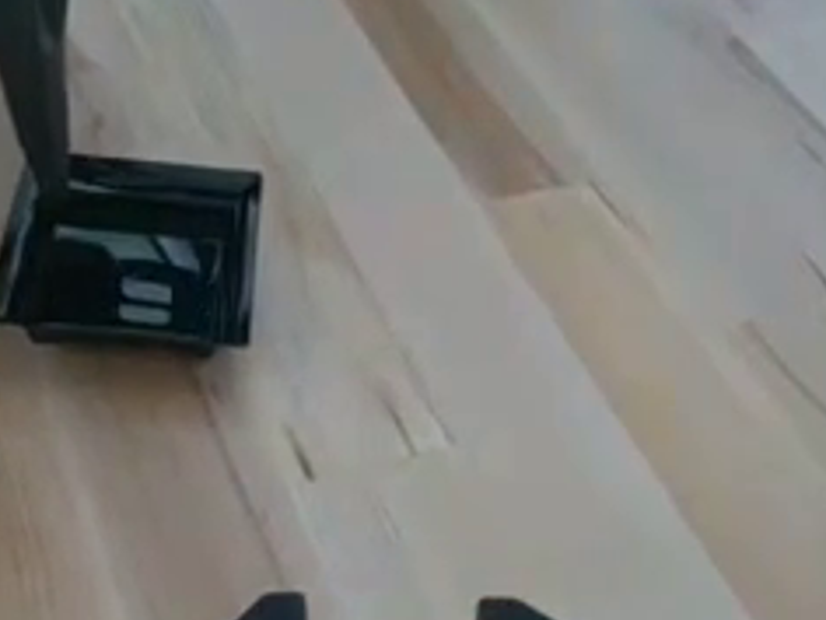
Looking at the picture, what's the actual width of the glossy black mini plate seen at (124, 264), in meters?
Looks like 0.063 m.
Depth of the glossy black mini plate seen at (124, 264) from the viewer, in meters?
Approximately 0.292 m.
